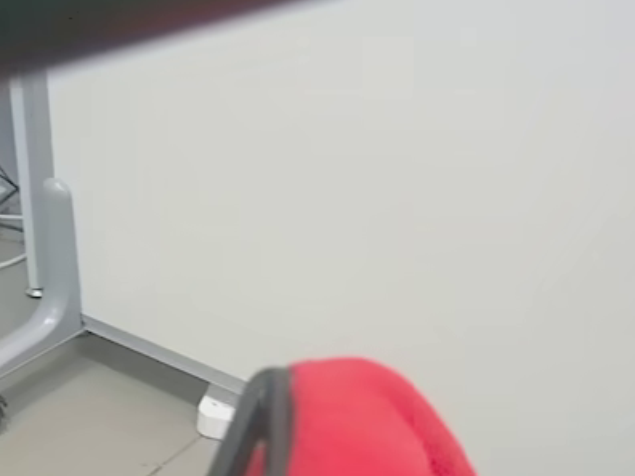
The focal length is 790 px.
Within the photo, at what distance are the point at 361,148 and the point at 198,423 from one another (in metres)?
0.38

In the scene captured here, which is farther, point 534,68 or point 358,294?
point 358,294

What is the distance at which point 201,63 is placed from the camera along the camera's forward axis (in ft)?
2.42

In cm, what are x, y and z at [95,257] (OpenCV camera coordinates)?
(-25.2, 2.2, 89.1)

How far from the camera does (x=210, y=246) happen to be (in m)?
0.80

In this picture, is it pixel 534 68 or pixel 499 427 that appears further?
pixel 499 427

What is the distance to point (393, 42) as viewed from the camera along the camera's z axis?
25.26 inches

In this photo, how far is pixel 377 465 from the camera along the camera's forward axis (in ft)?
0.24

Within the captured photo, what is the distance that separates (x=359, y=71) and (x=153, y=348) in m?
0.41

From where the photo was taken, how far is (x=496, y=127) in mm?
622

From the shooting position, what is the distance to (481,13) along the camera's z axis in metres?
0.60

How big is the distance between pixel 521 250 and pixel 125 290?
45.5 centimetres

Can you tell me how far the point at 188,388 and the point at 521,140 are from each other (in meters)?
0.53

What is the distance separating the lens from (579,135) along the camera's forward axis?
593mm

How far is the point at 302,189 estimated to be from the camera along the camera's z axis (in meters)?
0.73

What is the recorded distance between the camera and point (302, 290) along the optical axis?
76.4cm

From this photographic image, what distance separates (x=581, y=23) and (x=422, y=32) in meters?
0.12

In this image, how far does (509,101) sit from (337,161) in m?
0.16

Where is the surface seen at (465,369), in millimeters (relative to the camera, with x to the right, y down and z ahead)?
(133, 118, 701)

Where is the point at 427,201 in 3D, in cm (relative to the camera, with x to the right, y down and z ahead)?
(9.1, -3.0, 66.9)

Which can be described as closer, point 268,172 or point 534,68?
point 534,68
